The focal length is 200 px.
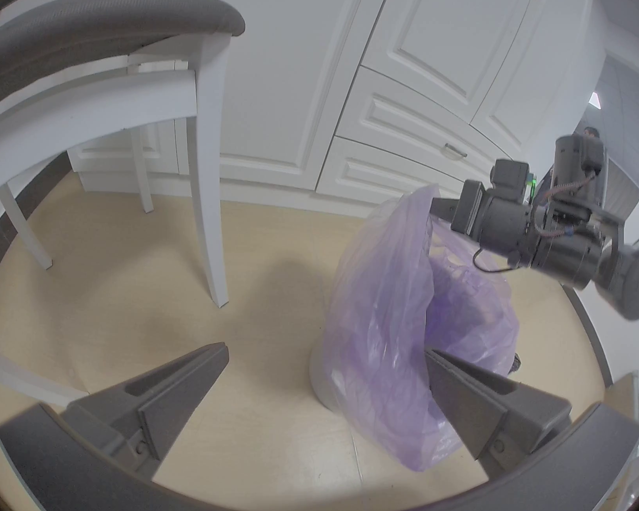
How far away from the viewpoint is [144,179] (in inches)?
15.77

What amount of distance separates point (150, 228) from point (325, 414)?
593 millimetres

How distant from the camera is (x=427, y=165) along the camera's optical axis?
577 millimetres

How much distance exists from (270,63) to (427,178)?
578 mm

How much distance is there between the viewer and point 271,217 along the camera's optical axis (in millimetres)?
602

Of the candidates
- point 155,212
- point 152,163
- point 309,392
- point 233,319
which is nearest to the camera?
point 309,392

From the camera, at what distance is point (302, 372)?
34.9 centimetres

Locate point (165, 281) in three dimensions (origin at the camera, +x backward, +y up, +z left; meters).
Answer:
(-0.373, -0.058, 0.331)

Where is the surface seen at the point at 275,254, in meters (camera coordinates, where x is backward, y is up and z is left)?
(-0.514, 0.002, 0.112)

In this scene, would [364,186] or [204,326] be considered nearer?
[204,326]

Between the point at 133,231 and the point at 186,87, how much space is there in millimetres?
496

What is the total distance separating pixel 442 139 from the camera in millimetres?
504

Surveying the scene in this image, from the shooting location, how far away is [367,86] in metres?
0.38

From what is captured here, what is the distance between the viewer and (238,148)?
46.1 cm

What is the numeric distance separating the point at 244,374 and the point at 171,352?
0.14 m

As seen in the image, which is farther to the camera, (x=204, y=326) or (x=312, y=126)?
(x=312, y=126)

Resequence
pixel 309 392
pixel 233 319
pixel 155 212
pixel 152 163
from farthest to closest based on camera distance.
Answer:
1. pixel 155 212
2. pixel 152 163
3. pixel 233 319
4. pixel 309 392

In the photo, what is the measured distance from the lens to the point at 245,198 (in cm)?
59.5

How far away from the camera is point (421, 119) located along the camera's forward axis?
17.91 inches

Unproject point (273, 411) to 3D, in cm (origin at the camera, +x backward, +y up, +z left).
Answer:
(-29.0, -26.4, 7.8)

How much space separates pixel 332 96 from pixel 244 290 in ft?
1.60

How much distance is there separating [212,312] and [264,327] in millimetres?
109

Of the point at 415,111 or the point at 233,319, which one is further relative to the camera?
the point at 415,111
